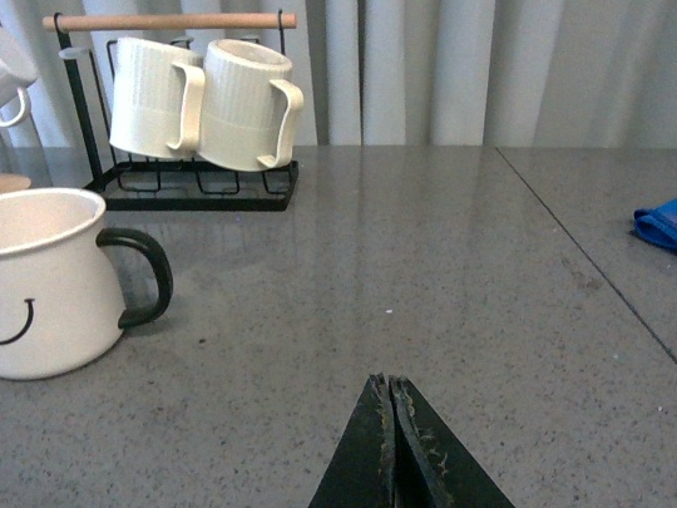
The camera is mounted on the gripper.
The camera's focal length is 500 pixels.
> depth from camera for point (495, 351)
30.6 centimeters
> Which is farther from the spot the photo was taken from, point (136, 146) or point (423, 26)?
Point (423, 26)
> what is distance of point (632, 67) to the camera
70.2 centimeters
